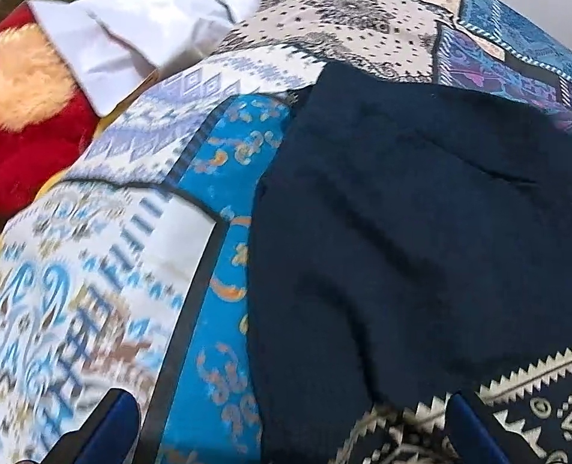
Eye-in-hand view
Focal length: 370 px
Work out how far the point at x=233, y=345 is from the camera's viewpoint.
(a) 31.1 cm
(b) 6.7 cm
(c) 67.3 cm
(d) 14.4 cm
d
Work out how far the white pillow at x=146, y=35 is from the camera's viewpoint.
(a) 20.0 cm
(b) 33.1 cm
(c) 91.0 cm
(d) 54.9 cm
b
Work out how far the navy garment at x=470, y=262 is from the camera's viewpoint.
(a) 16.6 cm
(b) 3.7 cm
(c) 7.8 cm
a
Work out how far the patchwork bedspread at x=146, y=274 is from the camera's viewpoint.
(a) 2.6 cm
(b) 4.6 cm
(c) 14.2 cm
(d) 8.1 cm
c
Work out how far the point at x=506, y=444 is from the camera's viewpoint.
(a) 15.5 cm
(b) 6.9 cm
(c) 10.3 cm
b
